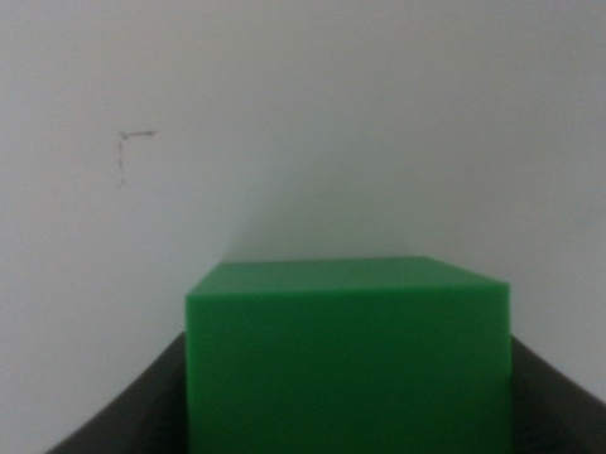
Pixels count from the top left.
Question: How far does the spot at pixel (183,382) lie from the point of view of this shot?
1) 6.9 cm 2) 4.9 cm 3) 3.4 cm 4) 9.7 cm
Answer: 4

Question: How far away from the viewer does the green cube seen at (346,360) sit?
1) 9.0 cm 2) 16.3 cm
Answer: 1

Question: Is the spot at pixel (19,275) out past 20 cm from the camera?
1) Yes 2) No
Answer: 2

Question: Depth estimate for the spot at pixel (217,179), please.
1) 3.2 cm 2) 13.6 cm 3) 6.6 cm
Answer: 2

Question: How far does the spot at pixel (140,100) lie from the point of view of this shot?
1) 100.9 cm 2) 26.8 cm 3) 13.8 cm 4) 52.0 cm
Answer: 3

